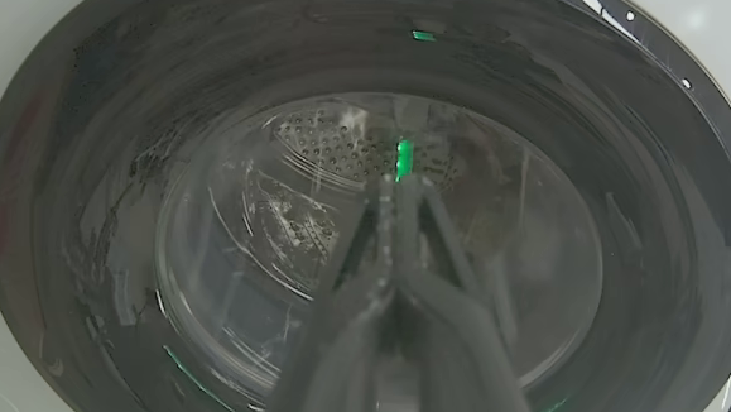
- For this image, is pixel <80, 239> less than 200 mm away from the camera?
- no
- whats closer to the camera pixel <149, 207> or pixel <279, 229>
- pixel <149, 207>
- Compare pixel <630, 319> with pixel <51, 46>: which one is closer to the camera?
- pixel <51, 46>
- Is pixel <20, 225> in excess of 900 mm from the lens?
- no
